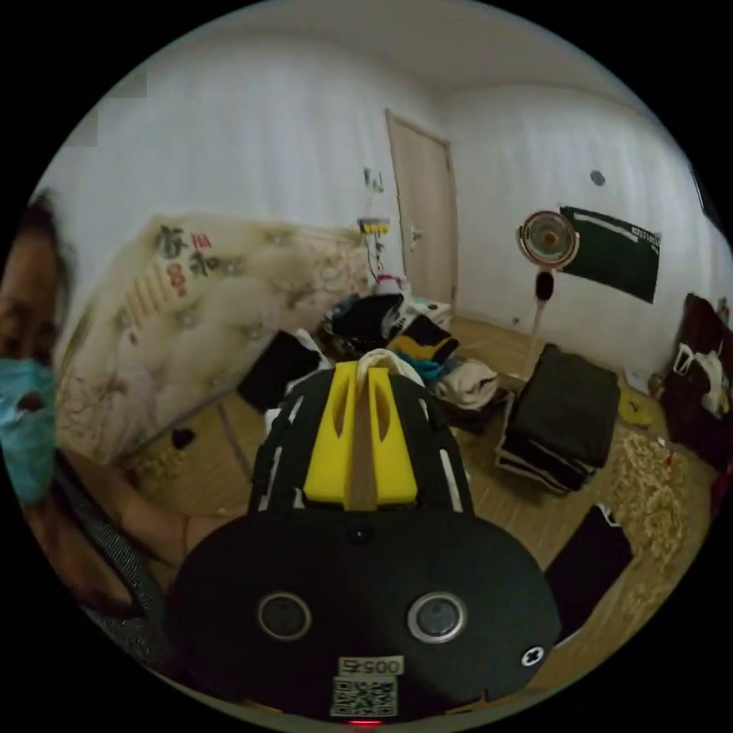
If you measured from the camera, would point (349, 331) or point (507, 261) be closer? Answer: point (349, 331)
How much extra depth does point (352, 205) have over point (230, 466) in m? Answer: 0.54m
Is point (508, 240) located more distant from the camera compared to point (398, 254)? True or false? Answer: true
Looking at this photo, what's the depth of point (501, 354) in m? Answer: 1.96m
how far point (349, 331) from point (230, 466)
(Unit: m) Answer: 0.80m
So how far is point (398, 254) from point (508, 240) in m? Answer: 1.63m
